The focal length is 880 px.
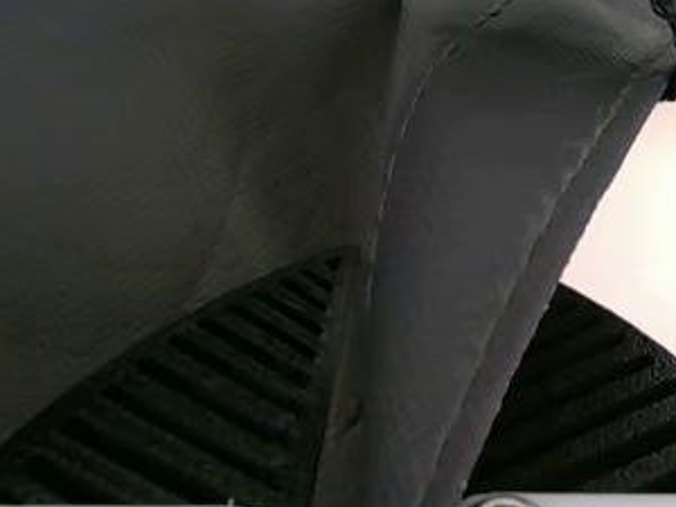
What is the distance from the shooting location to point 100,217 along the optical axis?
0.998ft

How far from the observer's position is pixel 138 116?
12.44 inches

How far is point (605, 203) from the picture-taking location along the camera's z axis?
0.418 meters

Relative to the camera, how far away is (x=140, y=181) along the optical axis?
31.2 cm

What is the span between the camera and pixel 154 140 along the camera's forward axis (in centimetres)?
31.6

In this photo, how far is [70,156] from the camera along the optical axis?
305 millimetres

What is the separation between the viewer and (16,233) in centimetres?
29.5
